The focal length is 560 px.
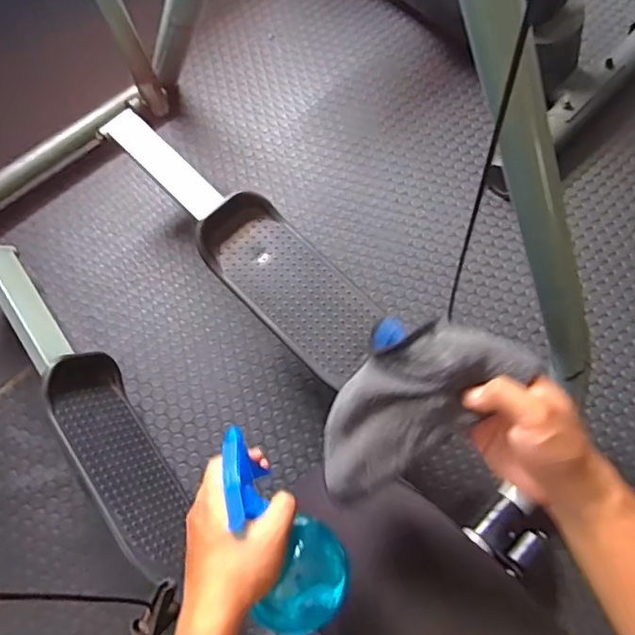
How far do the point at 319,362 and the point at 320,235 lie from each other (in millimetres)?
308

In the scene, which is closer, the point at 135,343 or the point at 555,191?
the point at 555,191

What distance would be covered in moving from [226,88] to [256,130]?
0.107 meters

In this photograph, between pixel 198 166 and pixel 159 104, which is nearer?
pixel 159 104

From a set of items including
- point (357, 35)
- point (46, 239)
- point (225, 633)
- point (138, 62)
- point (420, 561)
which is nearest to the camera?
point (225, 633)

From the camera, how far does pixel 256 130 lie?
1018 mm

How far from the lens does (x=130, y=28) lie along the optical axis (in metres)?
0.778

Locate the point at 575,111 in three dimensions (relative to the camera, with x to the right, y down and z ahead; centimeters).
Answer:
(43.2, -34.5, 94.8)

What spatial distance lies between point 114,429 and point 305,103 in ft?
2.170

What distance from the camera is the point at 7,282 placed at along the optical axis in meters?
0.806

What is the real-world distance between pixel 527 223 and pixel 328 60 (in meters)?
0.641

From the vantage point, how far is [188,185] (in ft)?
2.660

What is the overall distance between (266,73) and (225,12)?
0.167m

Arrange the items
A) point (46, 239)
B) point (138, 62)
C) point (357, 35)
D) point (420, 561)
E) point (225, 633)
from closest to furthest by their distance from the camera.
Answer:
point (225, 633)
point (420, 561)
point (138, 62)
point (46, 239)
point (357, 35)

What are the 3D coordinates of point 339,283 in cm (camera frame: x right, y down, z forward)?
(3.0, -4.5, 74.9)

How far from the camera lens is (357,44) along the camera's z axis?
1079mm

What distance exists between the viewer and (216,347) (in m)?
0.872

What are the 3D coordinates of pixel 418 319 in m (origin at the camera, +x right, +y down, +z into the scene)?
(0.160, 0.004, 0.887)

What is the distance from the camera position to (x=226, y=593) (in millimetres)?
404

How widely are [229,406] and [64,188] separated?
486 mm

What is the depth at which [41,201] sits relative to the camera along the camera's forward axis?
966mm

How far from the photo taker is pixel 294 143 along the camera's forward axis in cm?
101.2

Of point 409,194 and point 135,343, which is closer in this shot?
point 135,343
